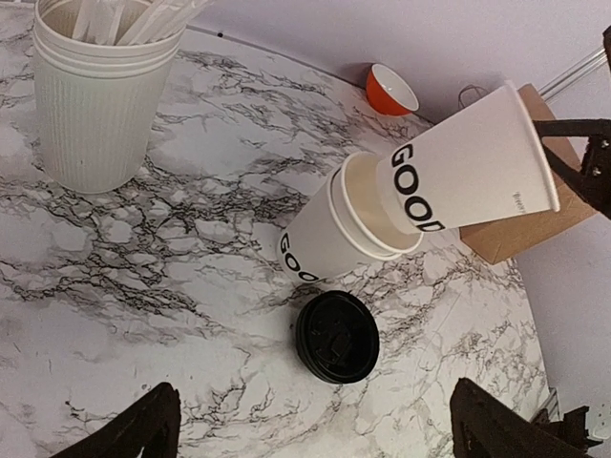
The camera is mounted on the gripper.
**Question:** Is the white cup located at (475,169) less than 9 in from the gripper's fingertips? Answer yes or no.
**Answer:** Yes

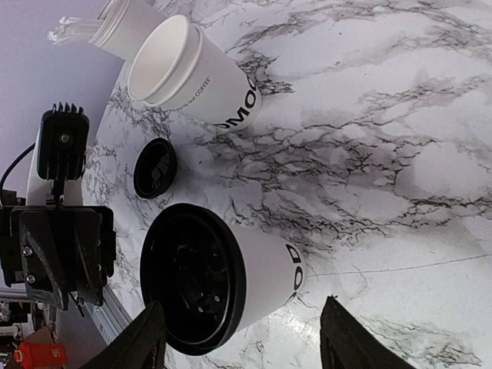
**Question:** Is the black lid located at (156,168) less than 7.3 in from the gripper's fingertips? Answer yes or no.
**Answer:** No

